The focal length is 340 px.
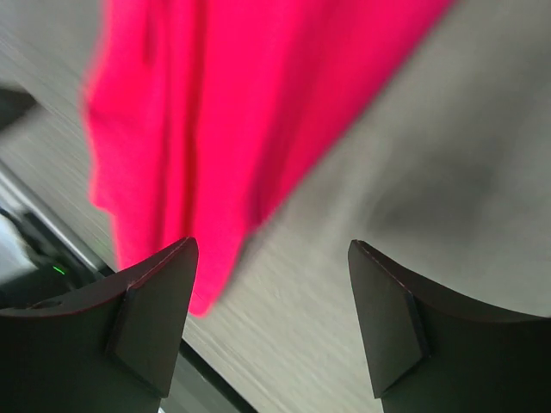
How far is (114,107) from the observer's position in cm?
21.7

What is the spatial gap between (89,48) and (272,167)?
154 mm

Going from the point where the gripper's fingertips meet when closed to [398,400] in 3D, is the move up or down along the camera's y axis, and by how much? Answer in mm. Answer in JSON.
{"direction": "down", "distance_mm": 35}

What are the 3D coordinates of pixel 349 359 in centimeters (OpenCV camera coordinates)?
(4.0, 8.4, 18.4)

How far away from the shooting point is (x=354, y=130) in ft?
0.46

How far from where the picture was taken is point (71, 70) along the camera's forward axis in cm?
23.4

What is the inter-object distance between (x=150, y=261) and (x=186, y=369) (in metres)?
0.23

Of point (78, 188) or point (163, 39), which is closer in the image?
point (163, 39)

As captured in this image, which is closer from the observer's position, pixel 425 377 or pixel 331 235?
pixel 425 377

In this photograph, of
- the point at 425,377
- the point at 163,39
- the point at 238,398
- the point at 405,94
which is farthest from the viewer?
the point at 238,398

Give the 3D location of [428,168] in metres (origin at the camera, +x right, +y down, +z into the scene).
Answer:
(0.058, -0.014, 0.128)

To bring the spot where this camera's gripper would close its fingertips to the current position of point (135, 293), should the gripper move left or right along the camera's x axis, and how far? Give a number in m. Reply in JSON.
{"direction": "left", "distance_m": 0.033}

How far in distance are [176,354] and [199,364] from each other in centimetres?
17.8

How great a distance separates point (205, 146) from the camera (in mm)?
184

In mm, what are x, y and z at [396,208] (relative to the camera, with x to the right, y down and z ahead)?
(50, 1, 140)

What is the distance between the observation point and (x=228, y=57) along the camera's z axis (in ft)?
0.51

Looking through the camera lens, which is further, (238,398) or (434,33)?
(238,398)

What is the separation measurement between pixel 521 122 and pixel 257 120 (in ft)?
0.33

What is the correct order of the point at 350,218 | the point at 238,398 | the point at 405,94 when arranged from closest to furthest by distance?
the point at 405,94 < the point at 350,218 < the point at 238,398

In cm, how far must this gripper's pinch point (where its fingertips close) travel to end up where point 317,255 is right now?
3.3

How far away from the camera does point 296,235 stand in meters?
0.17

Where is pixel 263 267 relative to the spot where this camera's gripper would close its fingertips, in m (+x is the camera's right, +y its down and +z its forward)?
(-0.005, 0.017, 0.046)

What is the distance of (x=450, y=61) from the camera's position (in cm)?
11.2

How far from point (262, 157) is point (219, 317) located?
0.434 feet

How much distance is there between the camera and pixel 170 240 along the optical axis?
0.24m

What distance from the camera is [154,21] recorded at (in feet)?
0.57

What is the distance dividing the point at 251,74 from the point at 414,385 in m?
0.13
